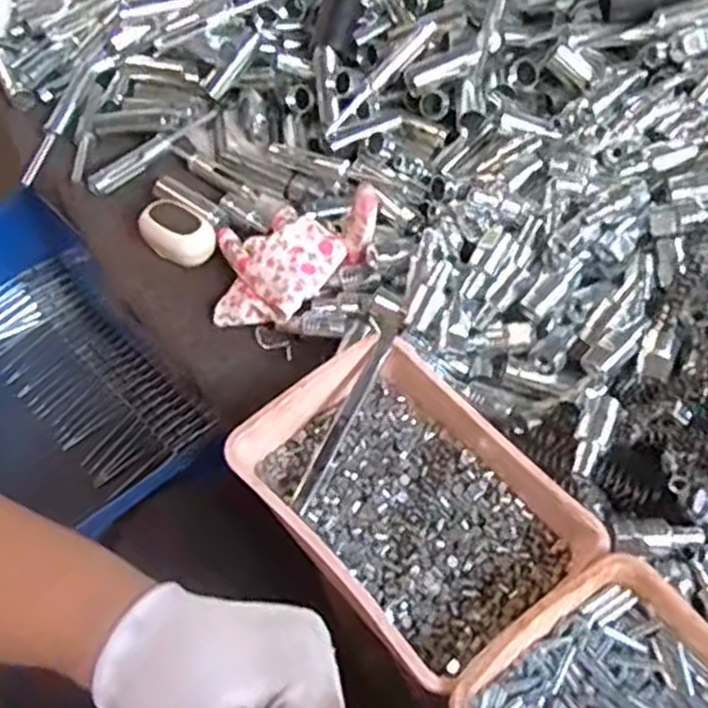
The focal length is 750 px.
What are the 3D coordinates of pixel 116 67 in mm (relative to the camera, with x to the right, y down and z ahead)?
(-229, -277, 722)

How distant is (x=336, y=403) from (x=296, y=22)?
39.4cm

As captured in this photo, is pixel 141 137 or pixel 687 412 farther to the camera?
pixel 141 137

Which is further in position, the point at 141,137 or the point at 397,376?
the point at 141,137

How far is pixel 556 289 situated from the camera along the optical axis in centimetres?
51.3

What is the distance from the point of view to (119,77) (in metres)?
0.72

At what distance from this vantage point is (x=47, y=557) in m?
0.36

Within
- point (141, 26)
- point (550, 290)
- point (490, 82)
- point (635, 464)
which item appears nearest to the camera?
point (635, 464)

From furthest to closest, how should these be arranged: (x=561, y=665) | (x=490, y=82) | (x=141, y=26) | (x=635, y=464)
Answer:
(x=141, y=26)
(x=490, y=82)
(x=635, y=464)
(x=561, y=665)

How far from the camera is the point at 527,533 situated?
465 millimetres

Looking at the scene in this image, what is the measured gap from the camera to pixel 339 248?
0.57 meters

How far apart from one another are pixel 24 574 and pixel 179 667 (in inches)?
4.40

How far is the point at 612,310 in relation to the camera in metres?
0.50

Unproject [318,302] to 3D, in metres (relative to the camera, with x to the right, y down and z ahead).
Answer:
(-0.027, -0.039, 0.567)

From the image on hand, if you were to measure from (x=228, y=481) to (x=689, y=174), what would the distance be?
1.455ft

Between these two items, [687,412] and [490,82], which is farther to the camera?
[490,82]

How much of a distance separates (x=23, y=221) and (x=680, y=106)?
26.63 inches

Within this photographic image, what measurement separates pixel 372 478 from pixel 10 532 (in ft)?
0.71

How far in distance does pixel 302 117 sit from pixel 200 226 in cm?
17.1

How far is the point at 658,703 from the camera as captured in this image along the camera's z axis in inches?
15.35

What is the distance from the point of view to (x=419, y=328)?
52.8 cm

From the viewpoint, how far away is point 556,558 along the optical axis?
0.46 metres

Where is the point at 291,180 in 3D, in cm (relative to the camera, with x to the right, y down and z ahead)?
(-5.4, -14.9, 64.3)
